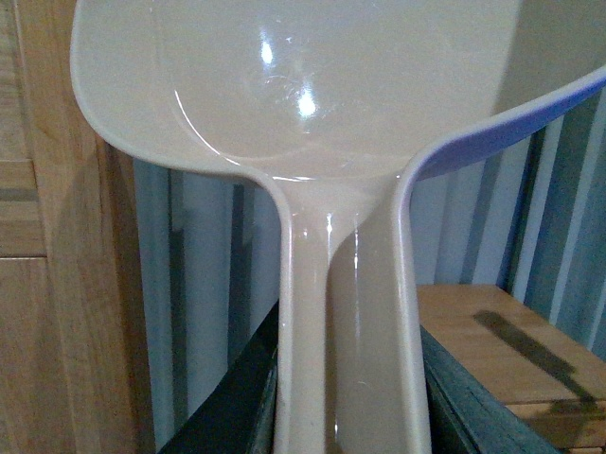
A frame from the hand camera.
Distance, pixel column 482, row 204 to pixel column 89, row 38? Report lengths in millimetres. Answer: 878
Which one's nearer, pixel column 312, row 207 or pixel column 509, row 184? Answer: pixel column 312, row 207
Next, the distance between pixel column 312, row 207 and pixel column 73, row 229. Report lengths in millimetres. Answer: 240
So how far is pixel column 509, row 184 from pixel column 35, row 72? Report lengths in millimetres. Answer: 876
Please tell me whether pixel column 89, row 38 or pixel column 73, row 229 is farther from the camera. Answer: pixel column 73, row 229
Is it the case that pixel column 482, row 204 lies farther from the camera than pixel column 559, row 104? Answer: yep
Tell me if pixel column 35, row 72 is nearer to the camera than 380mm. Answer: yep
